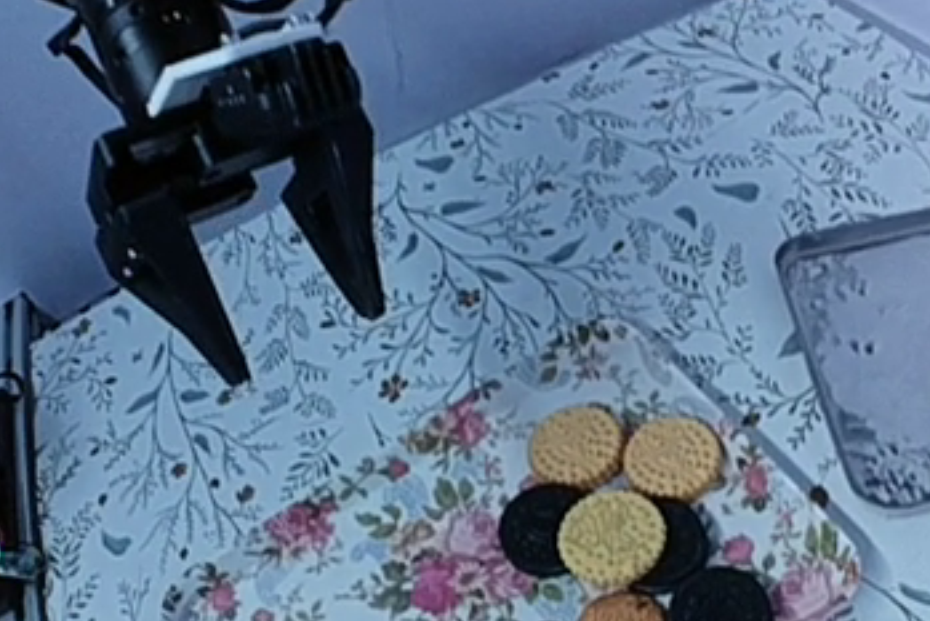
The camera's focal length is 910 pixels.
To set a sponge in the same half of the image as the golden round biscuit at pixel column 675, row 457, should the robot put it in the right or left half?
right
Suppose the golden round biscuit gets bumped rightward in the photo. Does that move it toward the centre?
no
